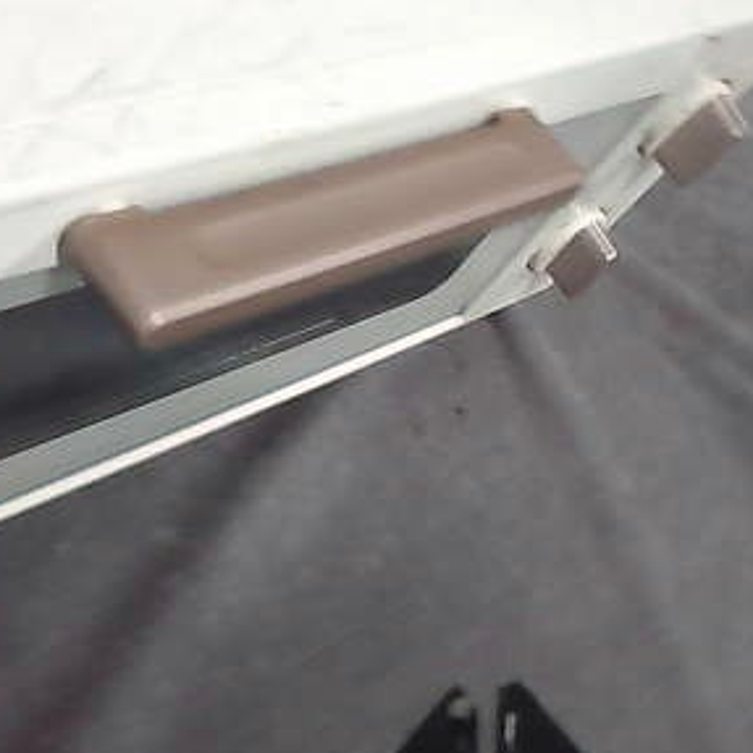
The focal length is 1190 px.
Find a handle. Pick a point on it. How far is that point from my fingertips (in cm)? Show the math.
Where the fingertips would meet: pixel (498, 722), depth: about 12.3 cm
Handle: pixel (187, 271), depth: about 23.2 cm
Ahead = object depth - fingertip depth = 23.2 - 12.3 = 10.9 cm
Right of the fingertips: about -6.0 cm
Down from the fingertips: about -6.2 cm
Total distance = sqrt(ahead^2 + right^2 + down^2) = sqrt(10.9^2 + (-6.0)^2 + (-6.2)^2) = 13.9 cm
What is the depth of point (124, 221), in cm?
23.0
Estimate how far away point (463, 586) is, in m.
0.47
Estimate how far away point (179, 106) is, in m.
0.23
